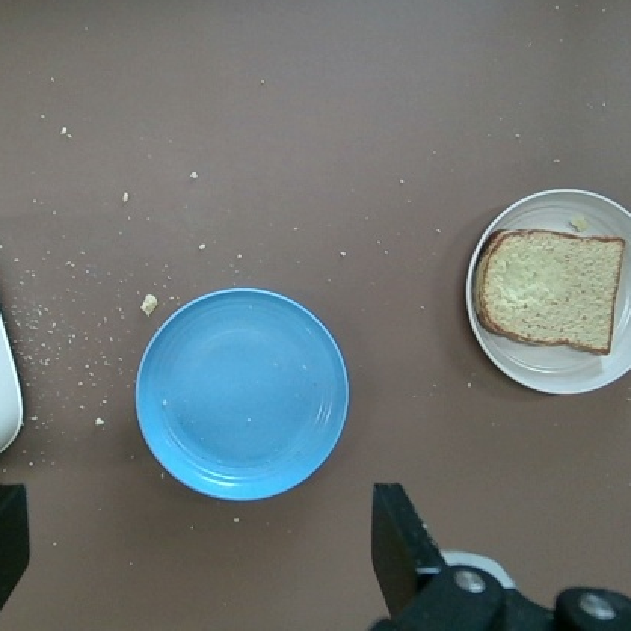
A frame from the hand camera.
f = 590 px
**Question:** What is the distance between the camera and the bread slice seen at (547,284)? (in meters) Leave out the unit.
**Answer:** 0.556

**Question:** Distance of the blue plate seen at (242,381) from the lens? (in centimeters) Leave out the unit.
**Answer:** 56.1

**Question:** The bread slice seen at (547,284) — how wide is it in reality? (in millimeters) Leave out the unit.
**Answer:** 136

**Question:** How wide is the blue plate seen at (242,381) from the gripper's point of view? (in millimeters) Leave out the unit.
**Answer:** 198

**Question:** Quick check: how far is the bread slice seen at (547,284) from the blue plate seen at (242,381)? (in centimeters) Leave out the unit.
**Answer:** 30.6

